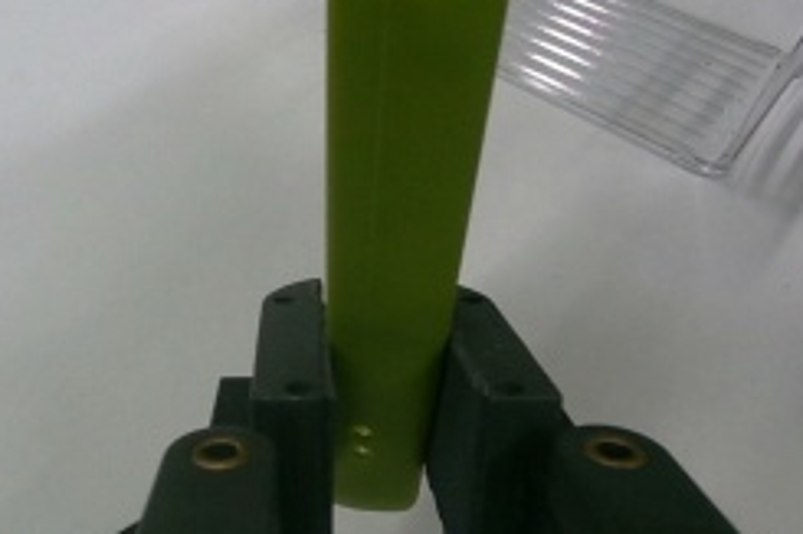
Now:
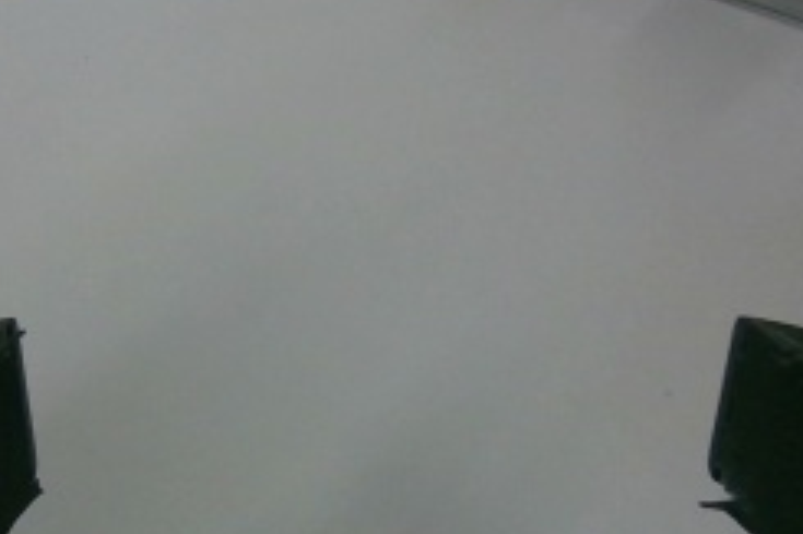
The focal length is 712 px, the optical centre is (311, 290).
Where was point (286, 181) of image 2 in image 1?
out of view
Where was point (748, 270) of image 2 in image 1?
hidden
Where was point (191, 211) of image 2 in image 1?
out of view
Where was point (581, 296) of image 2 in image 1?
hidden
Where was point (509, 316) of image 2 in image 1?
out of view
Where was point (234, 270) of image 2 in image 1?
out of view
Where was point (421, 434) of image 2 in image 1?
out of view
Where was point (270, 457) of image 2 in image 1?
out of view
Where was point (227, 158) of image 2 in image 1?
out of view
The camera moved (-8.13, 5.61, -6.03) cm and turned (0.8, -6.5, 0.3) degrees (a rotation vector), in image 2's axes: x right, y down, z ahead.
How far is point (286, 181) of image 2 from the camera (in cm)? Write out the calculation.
Match in image 1: out of view, so can't triangulate
Depth by eye ≈ 25.9 cm
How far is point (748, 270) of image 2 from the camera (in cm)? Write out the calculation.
Match in image 1: hidden, so can't triangulate
Depth by eye ≈ 22.7 cm
